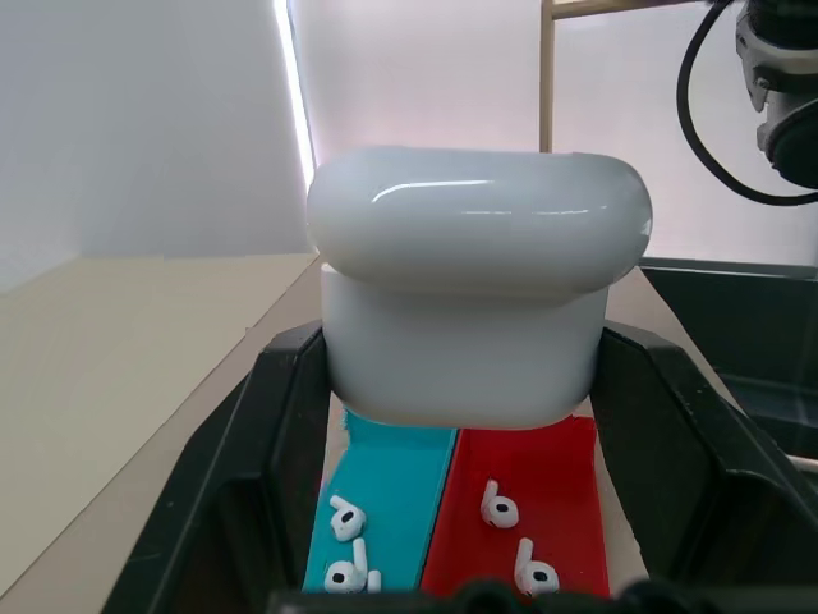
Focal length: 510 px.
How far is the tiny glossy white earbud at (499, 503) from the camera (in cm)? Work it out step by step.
Actual size ≈ 1.6 cm
Opposite edges: (482, 503), (515, 503)
Size in pixels = 515 - 482 = 33 px
Depth = focal length × actual size / size in pixels = 510 × 1.6 / 33 = 24.7 cm
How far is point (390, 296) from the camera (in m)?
0.082
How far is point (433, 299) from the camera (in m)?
0.082
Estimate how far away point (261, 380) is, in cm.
7.4
